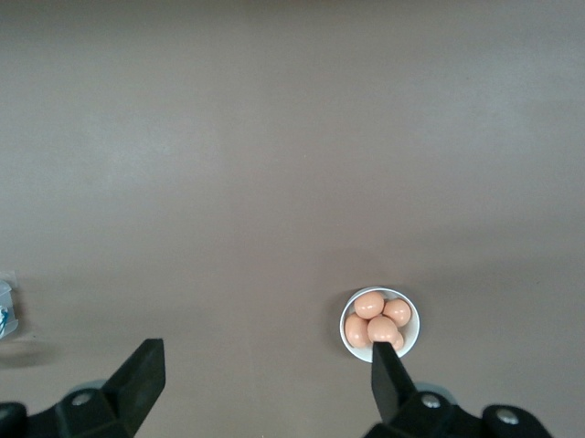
<question>In gripper-forward terms, how far away is the brown egg located at (368, 306) from the tips (inches)?</question>
<answer>around 13.6 inches</answer>
<question>Give me the side offset to the bowl located at (411, 330), measured from the fingertips. In inches, please.</question>
<answer>right: 7.6 inches</answer>
<question>What is the distance between the camera and the bowl located at (411, 330) (inches)?</question>
<answer>around 21.1 inches</answer>
